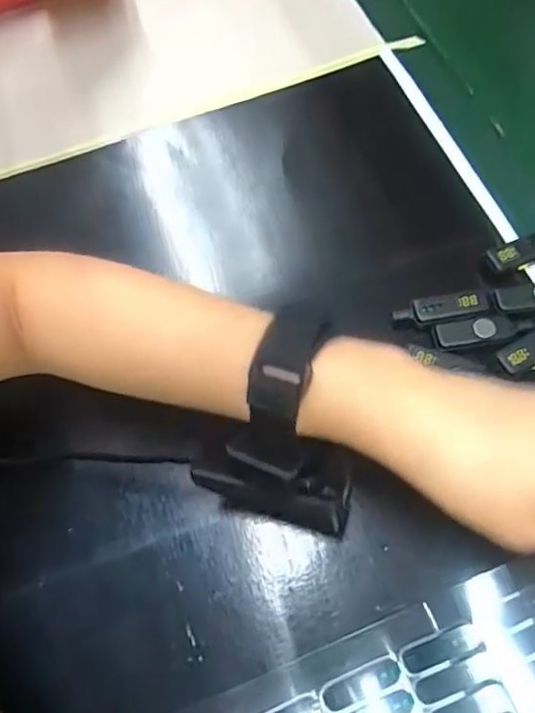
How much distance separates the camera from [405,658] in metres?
0.280

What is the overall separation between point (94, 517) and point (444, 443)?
201 millimetres

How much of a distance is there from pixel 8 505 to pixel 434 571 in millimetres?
228

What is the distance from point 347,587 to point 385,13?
59.7cm

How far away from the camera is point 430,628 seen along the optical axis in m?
0.283

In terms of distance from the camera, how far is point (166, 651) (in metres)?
0.292

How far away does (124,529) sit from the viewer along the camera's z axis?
317 millimetres

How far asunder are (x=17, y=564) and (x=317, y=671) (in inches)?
6.45

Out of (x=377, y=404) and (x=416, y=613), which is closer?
(x=377, y=404)

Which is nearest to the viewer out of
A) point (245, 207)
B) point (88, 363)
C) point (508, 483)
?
point (508, 483)

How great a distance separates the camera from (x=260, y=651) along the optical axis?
28.9 centimetres

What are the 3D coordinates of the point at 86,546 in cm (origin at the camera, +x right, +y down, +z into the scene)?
(-9.7, 10.2, 31.5)

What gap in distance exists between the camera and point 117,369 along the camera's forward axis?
268 millimetres

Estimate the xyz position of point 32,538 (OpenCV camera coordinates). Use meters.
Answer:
(-0.126, 0.097, 0.316)

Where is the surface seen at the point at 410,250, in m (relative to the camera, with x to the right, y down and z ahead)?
(0.095, -0.071, 0.374)

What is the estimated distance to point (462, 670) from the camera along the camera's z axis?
273 millimetres

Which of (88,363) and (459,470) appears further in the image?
(88,363)

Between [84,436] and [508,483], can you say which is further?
[84,436]

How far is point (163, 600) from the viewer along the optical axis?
0.303 meters

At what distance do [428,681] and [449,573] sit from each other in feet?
0.160

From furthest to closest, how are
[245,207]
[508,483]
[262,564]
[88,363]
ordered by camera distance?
1. [245,207]
2. [262,564]
3. [88,363]
4. [508,483]

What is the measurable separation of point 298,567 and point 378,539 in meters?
0.044

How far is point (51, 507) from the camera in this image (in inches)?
12.61
